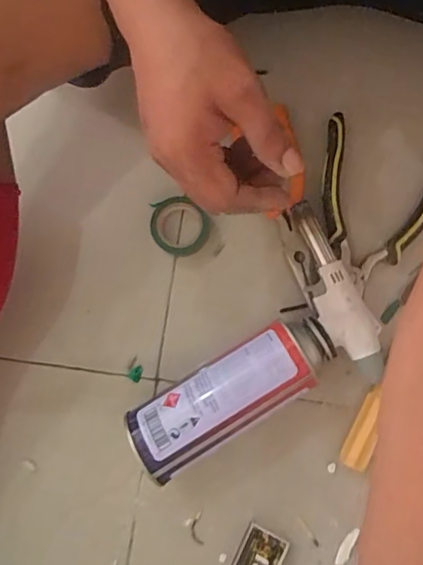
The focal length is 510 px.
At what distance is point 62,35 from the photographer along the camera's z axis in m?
0.368

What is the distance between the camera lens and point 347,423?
48.3 cm

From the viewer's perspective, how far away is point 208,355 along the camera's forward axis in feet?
1.636

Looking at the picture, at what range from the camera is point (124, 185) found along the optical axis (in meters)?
0.522

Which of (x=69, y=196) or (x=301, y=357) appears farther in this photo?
(x=69, y=196)

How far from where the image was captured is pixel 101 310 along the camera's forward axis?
0.508 metres

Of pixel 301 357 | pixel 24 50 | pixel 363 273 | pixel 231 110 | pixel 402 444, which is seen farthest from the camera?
pixel 363 273

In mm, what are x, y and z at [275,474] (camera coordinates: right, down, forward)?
(59, 171, 487)

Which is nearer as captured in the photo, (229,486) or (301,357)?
(301,357)

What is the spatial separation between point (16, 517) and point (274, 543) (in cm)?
23.1

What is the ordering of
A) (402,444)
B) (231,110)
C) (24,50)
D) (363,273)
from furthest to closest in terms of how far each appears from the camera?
(363,273) > (24,50) > (231,110) > (402,444)

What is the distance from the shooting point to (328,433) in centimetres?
48.8

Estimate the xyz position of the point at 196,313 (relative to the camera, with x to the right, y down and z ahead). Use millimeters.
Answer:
(-13, 27, 500)

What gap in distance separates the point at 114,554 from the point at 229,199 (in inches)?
13.86

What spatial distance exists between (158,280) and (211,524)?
0.225m

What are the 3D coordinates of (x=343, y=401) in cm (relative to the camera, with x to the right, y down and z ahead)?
(12.4, 10.8, 48.5)

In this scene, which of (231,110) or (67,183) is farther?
(67,183)

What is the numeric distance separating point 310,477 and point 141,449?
0.161 m

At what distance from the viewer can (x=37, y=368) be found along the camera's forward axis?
49.4 centimetres

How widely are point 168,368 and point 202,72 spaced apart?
297 millimetres

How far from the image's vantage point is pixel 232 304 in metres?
0.506

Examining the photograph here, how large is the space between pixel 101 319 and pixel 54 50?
24.9cm

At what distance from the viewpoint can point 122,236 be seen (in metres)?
0.517
